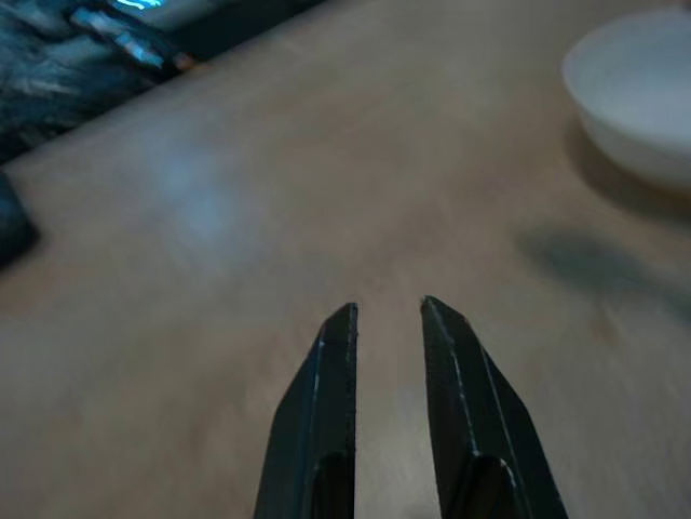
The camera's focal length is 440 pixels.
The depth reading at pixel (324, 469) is 6 cm.
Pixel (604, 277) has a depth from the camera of 24 cm.
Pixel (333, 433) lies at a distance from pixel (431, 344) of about 3 cm.
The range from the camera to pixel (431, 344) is 9 cm.
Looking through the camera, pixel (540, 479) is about 6 cm away.
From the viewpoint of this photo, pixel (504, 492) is 6 cm away.
